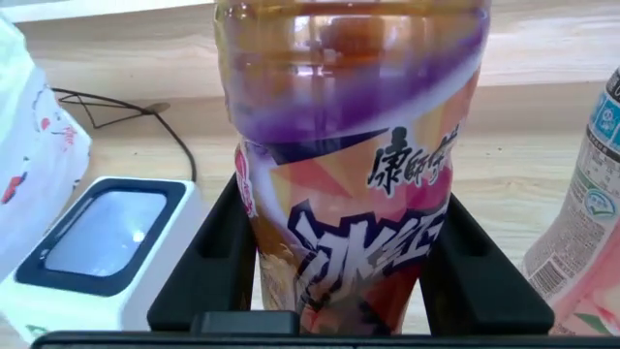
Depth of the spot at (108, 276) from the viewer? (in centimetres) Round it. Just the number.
19
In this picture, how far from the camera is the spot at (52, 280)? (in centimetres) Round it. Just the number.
20
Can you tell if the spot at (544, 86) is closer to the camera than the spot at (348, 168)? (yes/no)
No.
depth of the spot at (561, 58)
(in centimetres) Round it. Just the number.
43
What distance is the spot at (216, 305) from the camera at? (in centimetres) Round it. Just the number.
7
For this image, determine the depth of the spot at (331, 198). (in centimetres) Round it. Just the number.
7
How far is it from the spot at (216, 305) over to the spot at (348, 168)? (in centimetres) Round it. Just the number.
4
